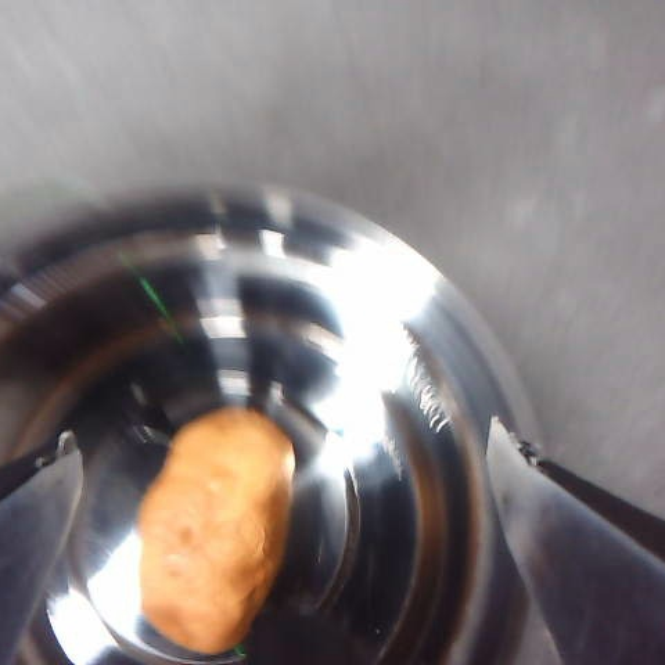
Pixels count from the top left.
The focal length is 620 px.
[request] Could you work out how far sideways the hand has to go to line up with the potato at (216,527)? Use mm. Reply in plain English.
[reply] Relative to the jaws, the side-to-side position of the potato at (216,527) is 26 mm to the left.
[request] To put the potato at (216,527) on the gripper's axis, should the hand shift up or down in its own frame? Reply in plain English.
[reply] For pointing at the potato at (216,527), the required vertical shift in the gripper's frame is down.
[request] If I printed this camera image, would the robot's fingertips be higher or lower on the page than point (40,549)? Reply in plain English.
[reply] The robot's fingertips are higher in the camera image.
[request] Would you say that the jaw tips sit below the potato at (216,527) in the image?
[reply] No.
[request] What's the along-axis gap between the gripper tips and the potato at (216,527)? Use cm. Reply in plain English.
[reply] The forward distance from the fingertips along the gripper's axis to the potato at (216,527) is 7.6 cm.
